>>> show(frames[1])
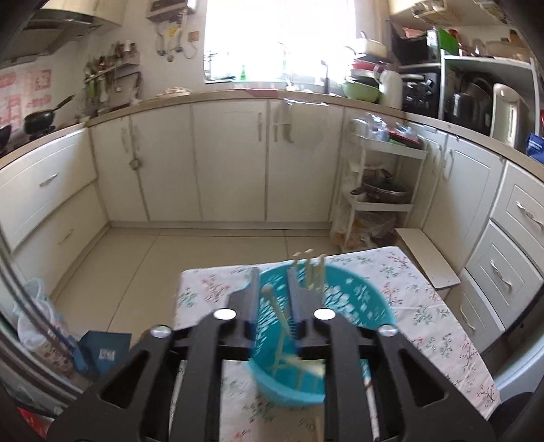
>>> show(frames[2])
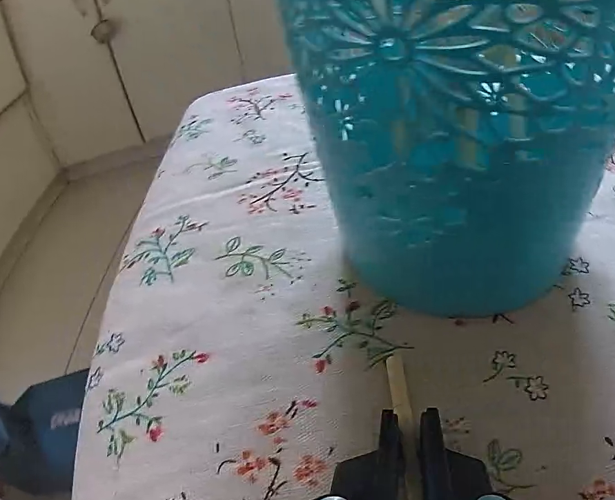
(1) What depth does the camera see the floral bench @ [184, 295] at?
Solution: The floral bench @ [184, 295] sits 182 mm from the camera.
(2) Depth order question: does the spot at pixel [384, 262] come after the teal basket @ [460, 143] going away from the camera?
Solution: Yep.
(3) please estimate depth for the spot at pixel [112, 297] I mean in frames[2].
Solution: The spot at pixel [112, 297] is at a depth of 192 mm.
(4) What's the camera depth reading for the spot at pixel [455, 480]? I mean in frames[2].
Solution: The photo places the spot at pixel [455, 480] at a depth of 79 mm.
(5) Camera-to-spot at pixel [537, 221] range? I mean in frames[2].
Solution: Judging by eye, the spot at pixel [537, 221] is 111 mm from the camera.
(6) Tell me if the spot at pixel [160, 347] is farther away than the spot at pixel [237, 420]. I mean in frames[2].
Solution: Yep.
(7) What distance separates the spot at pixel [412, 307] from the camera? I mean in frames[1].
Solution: The distance between the camera and the spot at pixel [412, 307] comes out to 306 mm.
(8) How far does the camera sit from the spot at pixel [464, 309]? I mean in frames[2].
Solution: Judging by eye, the spot at pixel [464, 309] is 143 mm from the camera.
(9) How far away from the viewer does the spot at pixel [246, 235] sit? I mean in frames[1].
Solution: The spot at pixel [246, 235] is at a depth of 1200 mm.
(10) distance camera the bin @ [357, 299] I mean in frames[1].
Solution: The photo places the bin @ [357, 299] at a depth of 170 mm.
